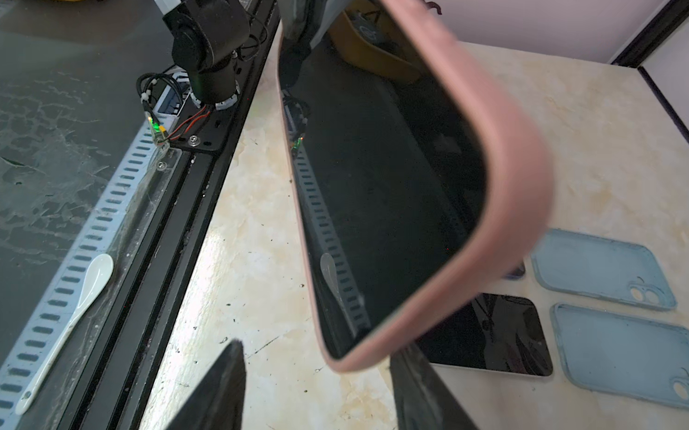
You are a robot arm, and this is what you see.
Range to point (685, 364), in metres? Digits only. 0.368
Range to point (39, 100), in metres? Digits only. 0.388
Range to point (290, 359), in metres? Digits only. 0.309
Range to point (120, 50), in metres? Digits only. 0.455
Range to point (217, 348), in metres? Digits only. 0.302
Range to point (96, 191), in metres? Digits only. 0.344
